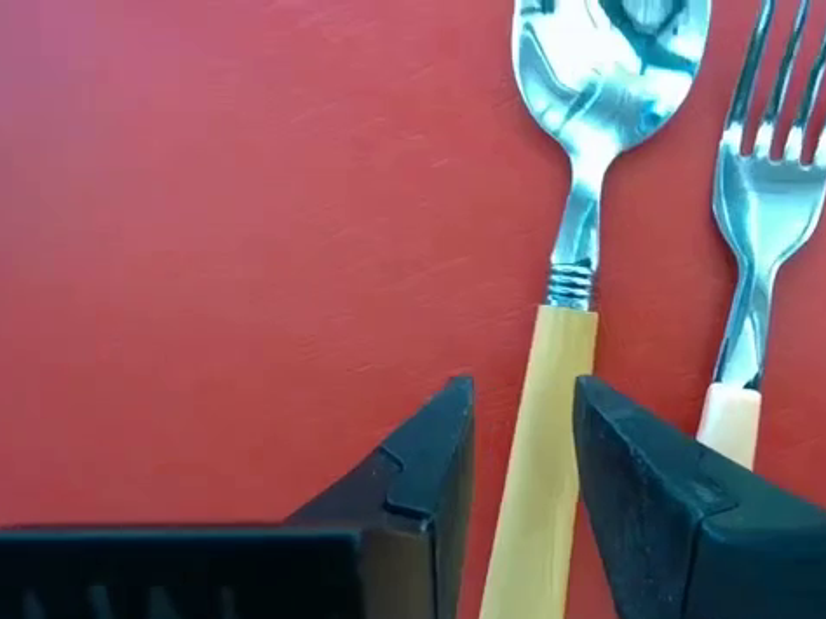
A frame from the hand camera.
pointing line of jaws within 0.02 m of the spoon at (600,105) No.
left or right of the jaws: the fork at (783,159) right
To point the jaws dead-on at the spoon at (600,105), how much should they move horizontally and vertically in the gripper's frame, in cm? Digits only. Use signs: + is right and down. 1.6, -5.5
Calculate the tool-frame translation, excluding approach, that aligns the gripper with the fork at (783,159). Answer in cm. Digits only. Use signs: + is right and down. 5.7, -4.4
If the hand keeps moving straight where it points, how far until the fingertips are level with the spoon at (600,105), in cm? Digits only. 4.3
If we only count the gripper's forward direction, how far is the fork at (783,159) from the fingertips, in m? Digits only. 0.037
